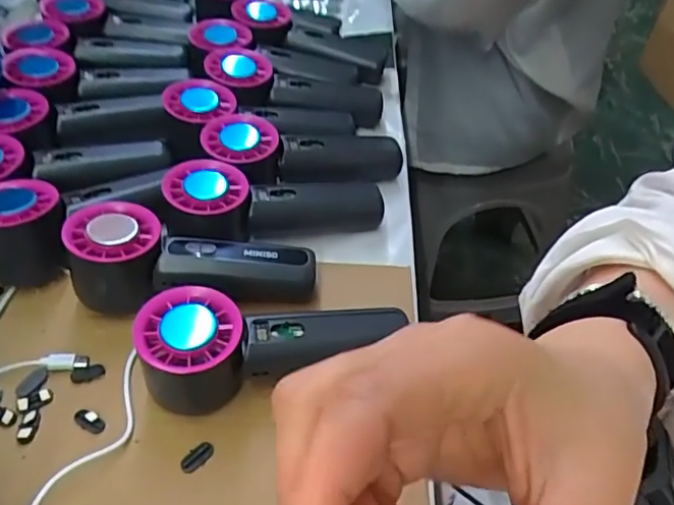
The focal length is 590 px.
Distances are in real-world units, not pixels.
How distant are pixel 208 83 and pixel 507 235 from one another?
3.849 ft

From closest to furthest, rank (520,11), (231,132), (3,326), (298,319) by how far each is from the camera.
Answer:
(298,319) < (3,326) < (231,132) < (520,11)

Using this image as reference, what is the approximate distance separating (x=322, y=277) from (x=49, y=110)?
0.25 metres

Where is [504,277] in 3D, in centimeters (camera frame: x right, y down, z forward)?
(42.6, 6.3, 149.4)

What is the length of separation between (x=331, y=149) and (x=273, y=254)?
11.9 cm

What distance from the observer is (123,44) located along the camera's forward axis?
566 mm

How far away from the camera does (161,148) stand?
1.551ft

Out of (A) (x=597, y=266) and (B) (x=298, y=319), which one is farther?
(B) (x=298, y=319)

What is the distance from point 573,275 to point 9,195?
0.35 m

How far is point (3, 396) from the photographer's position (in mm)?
344

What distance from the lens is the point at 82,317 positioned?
0.39 m

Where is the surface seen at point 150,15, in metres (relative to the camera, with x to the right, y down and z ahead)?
(-0.189, -0.240, 0.595)

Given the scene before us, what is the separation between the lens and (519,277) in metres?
1.49

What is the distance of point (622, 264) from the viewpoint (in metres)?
0.29

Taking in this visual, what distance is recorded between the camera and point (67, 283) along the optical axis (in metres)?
0.39

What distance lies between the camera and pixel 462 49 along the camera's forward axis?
72.0cm

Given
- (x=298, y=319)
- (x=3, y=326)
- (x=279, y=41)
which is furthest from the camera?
(x=279, y=41)

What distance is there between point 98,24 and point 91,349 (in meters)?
0.35

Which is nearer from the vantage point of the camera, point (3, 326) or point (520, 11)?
point (3, 326)

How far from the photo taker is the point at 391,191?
48.9cm

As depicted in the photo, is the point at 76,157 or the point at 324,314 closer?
the point at 324,314

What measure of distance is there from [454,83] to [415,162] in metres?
0.14

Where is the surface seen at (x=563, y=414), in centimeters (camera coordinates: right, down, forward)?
(5.8, 4.1, 15.0)
